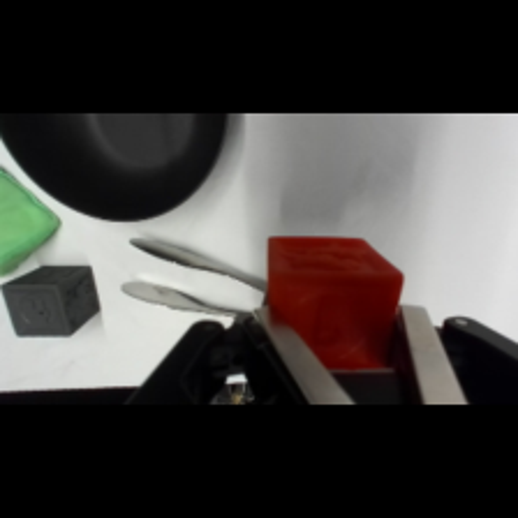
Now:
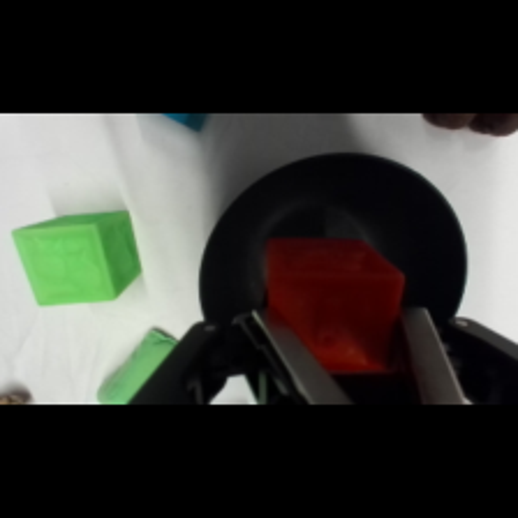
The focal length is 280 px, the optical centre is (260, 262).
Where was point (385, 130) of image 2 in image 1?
out of view
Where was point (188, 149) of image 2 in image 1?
out of view
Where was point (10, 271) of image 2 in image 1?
out of view
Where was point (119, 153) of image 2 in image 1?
out of view
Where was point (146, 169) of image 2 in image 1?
out of view
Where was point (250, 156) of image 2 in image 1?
out of view
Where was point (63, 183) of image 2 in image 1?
out of view
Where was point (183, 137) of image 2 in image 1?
out of view
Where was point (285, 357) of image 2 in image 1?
on the gripper
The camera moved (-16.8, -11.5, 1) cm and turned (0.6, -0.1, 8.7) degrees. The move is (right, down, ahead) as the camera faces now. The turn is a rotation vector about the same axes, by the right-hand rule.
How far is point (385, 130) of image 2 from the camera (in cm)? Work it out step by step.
Same point in image 1: out of view, so can't triangulate
Depth by eye ≈ 21.3 cm
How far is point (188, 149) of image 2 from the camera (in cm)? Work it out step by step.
Same point in image 1: out of view, so can't triangulate
Depth by eye ≈ 21.7 cm
